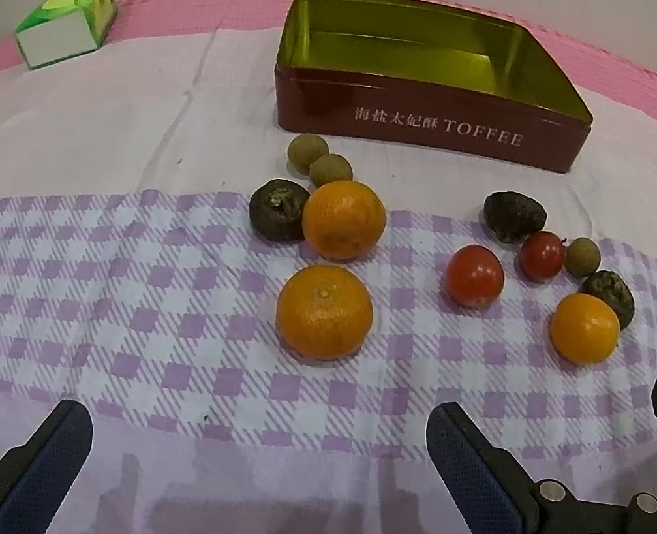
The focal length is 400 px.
the open red TOFFEE tin seen at (433, 132) z distance from camera	27cm
the spot at pixel (66, 361) z distance from camera	17cm
the spot at pixel (374, 332) z distance from camera	20cm
